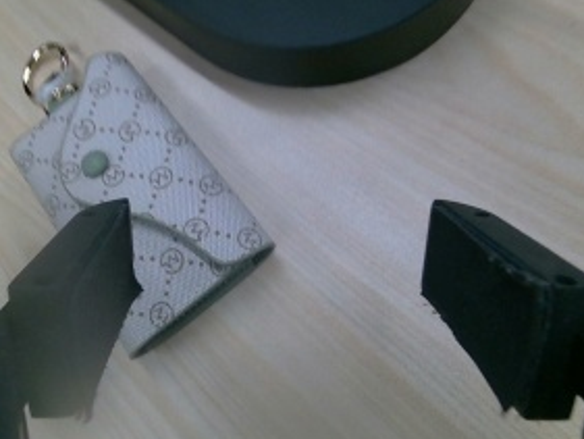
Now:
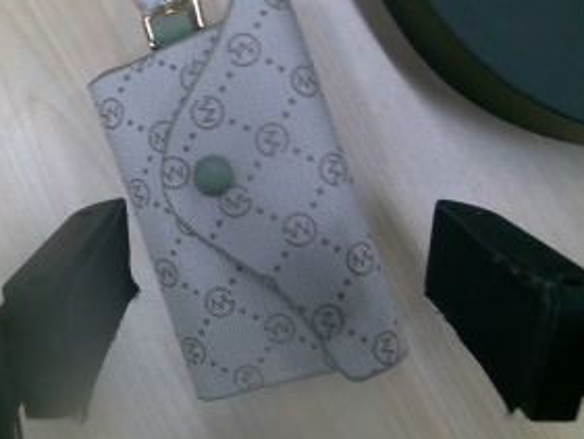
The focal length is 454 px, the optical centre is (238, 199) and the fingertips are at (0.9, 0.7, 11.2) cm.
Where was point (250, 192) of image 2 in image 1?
[122, 166]
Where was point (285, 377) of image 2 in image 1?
[190, 301]
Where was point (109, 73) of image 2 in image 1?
[21, 138]
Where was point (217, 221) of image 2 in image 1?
[103, 191]
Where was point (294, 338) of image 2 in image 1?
[184, 263]
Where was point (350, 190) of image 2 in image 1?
[191, 147]
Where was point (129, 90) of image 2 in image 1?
[36, 142]
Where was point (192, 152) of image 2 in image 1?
[78, 156]
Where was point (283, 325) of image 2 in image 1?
[174, 257]
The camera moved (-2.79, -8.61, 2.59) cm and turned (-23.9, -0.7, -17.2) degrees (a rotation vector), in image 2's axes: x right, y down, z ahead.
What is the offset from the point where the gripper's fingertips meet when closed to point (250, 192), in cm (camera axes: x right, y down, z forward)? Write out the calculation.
Match in image 1: (122, 166)
Lens distortion: small
Without the rotation = (122, 166) rotated by (23.9, 0.7, 17.2) degrees = (160, -79)
Disparity in y = -79 - 192 = -271 px
Pixels from centre = -79 - 199 = -278 px
Depth = (focal length * move down - pixels from centre * move ahead) / disparity = (454 * (-8.61) - (-278) * 2.59) / (-271) = (-3908.94 - (-720.02)) / (-271) = -3188.92 / (-271) = 11.8 cm
Right of the camera = (x - centre x) * depth / focal length = (250 - 238) * 11.8 / 454 = 0.3 cm
Down from the camera = (y - centre y) * depth / focal length = (192 - 199) * 11.8 / 454 = -0.2 cm
Offset = (right, down, depth) - fingertips = (0.3, -0.2, 11.8) - (0.9, 0.7, 11.2) = (-0.6, -0.9, 0.6) cm
Between the fingers? maybe
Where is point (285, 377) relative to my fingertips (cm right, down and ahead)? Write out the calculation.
Match in image 1: (190, 301)
Lens distortion: small
Without the rotation = (190, 301) rotated by (23.9, 0.7, 17.2) degrees = (196, 94)
Disparity in y = 94 - 377 = -283 px
Pixels from centre = 94 - 199 = -105 px
Depth = (focal length * move down - pixels from centre * move ahead) / disparity = (454 * (-8.61) - (-105) * 2.59) / (-283) = (-3908.94 - (-271.95)) / (-283) = -3636.99 / (-283) = 12.9 cm
Right of the camera = (x - centre x) * depth / focal length = (285 - 238) * 12.9 / 454 = 1.3 cm
Down from the camera = (y - centre y) * depth / focal length = (377 - 199) * 12.9 / 454 = 5.1 cm
Offset = (right, down, depth) - fingertips = (1.3, 5.1, 12.9) - (0.9, 0.7, 11.2) = (0.4, 4.4, 1.7) cm
Between the fingers? no
